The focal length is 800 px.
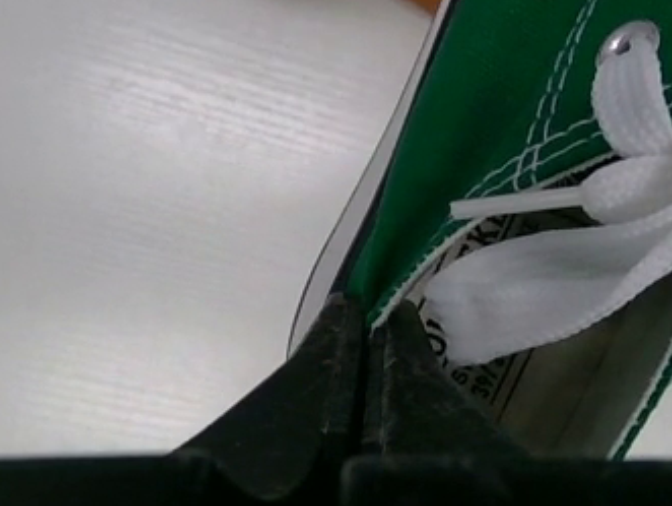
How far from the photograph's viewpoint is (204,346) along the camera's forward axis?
1.243 ft

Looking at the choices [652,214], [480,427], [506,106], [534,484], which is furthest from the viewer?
[506,106]

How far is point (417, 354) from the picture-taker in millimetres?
110

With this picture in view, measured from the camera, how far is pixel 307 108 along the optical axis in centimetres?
36.6

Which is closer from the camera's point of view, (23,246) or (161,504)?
(161,504)

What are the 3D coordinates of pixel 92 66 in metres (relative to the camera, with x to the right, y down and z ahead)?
(-0.109, -0.085, 0.365)

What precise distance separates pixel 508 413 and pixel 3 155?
0.990 feet

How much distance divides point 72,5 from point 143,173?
0.081 metres

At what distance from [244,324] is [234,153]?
0.079 metres

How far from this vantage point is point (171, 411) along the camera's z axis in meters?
0.383

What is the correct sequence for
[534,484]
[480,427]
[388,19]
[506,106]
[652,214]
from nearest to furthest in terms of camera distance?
1. [534,484]
2. [480,427]
3. [652,214]
4. [506,106]
5. [388,19]

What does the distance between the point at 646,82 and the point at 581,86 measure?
0.013 metres

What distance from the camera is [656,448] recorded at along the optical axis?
0.381 metres

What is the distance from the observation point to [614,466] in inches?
1.31

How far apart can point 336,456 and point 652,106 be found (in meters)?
0.070

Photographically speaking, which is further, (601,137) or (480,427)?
(601,137)

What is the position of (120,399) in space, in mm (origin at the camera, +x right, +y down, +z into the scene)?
(-99, 68, 382)

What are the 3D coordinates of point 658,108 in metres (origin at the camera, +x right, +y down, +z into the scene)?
(0.047, -0.021, 0.111)

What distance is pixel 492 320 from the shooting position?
0.119 metres

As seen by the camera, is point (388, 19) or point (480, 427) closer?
point (480, 427)

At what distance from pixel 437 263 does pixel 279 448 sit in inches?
2.13

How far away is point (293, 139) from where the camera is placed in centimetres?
36.8

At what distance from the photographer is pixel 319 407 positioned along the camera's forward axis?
0.301ft
